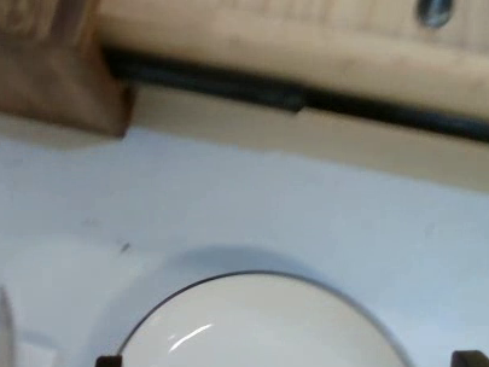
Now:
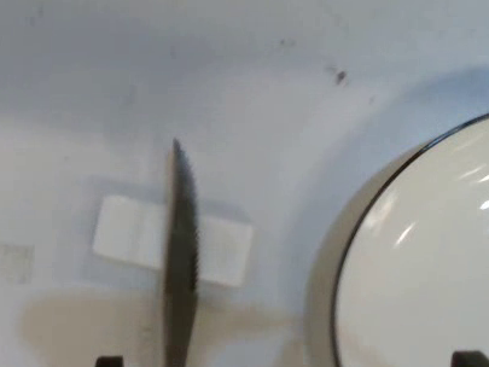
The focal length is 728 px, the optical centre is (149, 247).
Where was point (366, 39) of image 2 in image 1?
[141, 222]
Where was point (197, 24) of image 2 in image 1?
[28, 205]
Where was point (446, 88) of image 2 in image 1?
[193, 259]
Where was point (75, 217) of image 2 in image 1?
out of view
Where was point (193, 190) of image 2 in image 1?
[17, 322]
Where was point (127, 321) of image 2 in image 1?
out of view
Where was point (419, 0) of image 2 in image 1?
[177, 199]
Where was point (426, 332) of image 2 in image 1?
out of view
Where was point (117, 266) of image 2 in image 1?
out of view
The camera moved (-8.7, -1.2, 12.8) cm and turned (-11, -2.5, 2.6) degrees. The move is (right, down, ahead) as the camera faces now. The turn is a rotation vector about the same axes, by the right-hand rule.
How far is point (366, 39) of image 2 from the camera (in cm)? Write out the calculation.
Match in image 1: (141, 222)
Lens distortion: small
Corrected for the turn = (141, 222) rotated by (11, 2.5, -2.6) degrees = (169, 79)
Disparity in x = 169 - 366 = -197 px
Pixels from centre = 169 - 149 = 20 px
Depth = (focal length * move right - pixels from centre * move ahead) / disparity = (728 * (-8.7) - 20 * 12.8) / (-197) = (-6333.6 - 256) / (-197) = -6589.6 / (-197) = 33.4 cm
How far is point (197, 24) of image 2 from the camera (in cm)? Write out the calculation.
Match in image 1: (28, 205)
Lens distortion: small
Corrected for the turn = (28, 205) rotated by (11, 2.5, -2.6) degrees = (52, 67)
Disparity in x = 52 - 197 = -145 px
Pixels from centre = 52 - 149 = -97 px
Depth = (focal length * move right - pixels from centre * move ahead) / disparity = (728 * (-8.7) - (-97) * 12.8) / (-145) = (-6333.6 - (-1241.6)) / (-145) = -5092 / (-145) = 35.1 cm
